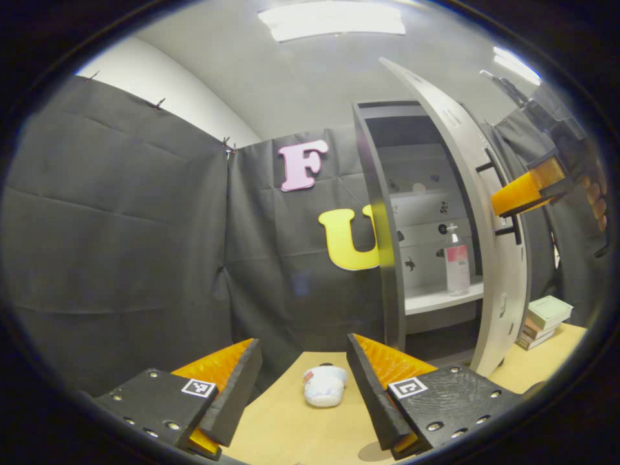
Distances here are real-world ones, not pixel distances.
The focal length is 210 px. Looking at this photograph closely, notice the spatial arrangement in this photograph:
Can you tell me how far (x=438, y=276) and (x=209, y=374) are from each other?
29.76 inches

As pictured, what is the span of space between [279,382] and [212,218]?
0.942 metres

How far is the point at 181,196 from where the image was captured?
855 millimetres

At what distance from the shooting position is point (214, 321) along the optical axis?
817 mm

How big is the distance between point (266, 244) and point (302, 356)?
0.655m

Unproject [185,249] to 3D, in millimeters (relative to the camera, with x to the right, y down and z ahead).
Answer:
(-562, 86, 811)

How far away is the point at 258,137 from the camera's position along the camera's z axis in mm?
2513

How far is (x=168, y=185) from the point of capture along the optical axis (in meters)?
0.786

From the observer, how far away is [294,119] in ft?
7.503

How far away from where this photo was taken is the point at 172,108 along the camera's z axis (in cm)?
109.4

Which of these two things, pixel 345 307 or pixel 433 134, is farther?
pixel 345 307

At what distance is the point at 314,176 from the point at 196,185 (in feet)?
2.109

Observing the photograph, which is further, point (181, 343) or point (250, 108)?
point (250, 108)

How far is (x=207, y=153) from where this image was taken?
1084 mm

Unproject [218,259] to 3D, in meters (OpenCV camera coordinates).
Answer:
(-0.473, 0.157, 0.988)

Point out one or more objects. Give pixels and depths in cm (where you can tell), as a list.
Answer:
- grey cabinet door [476, 213]
- clear bottle [457, 261]
- wooden table [287, 427]
- white shelf [441, 298]: 43.2 cm
- small white plush toy [325, 385]: 41.7 cm

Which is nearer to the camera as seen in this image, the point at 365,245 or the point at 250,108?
the point at 365,245

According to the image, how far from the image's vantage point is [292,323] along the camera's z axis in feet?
2.923
